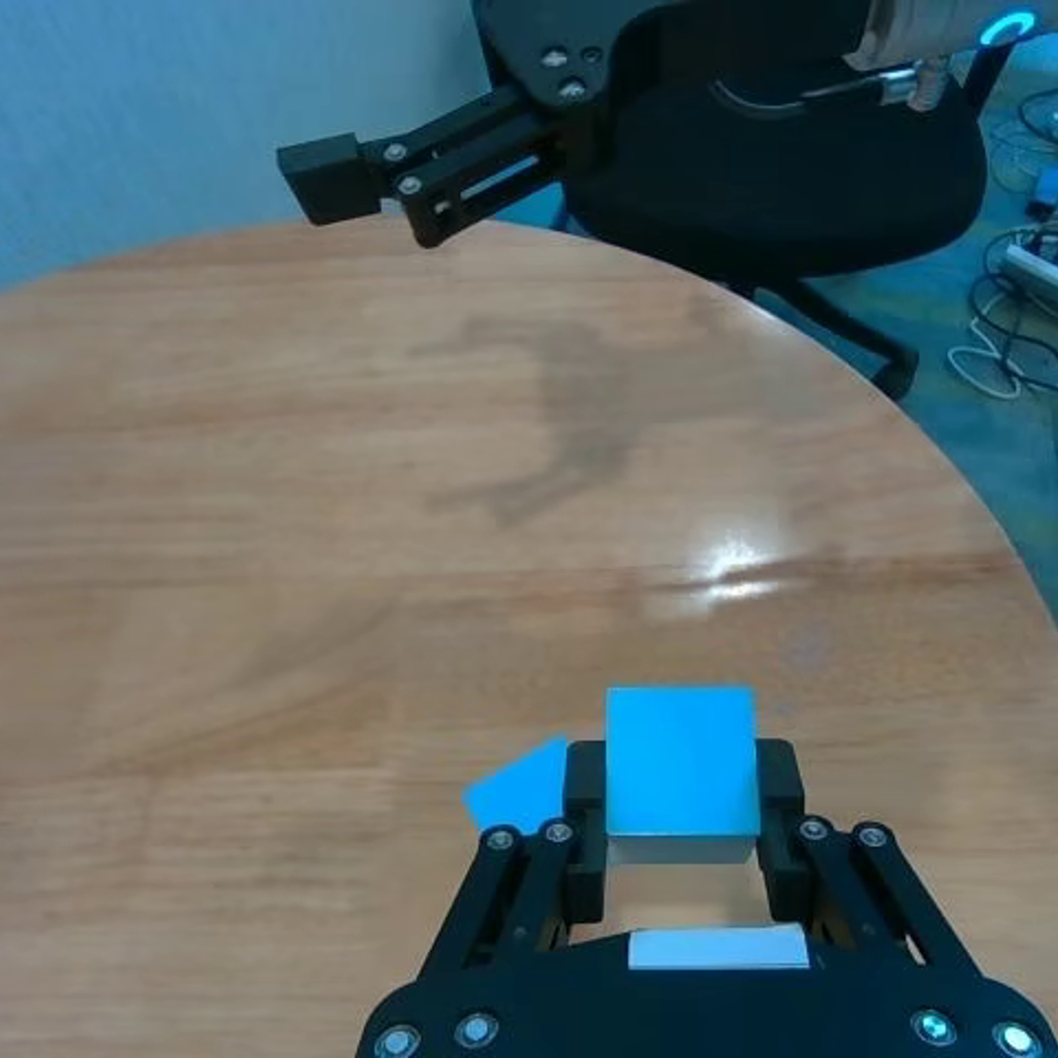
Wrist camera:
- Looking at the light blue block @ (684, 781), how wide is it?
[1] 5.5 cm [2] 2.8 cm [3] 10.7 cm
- 2
